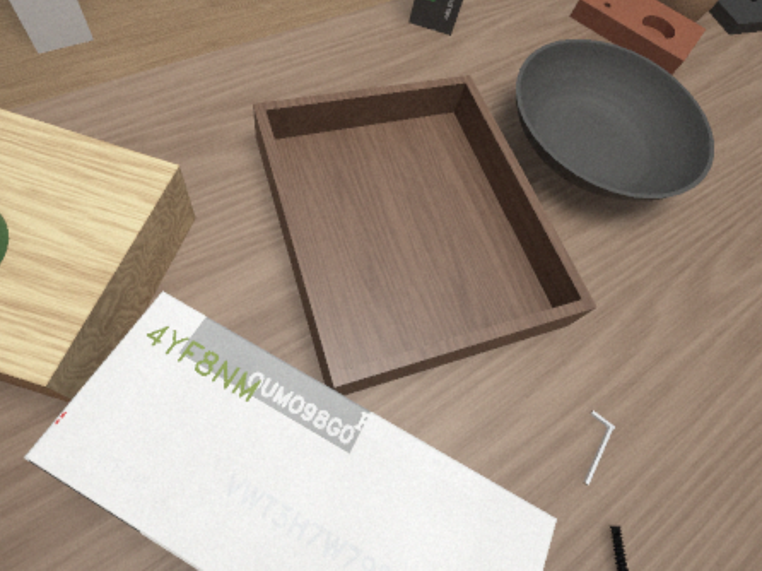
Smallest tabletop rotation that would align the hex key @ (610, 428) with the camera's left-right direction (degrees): 54
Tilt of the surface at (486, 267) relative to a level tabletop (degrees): 0
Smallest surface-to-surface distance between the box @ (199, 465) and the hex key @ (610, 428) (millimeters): 56
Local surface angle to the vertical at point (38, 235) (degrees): 90
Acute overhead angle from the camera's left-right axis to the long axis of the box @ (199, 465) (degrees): 27
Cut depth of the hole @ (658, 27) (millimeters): 11
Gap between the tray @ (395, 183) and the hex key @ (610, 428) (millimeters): 47
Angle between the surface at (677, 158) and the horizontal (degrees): 49
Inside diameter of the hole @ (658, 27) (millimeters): 29
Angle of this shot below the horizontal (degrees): 65
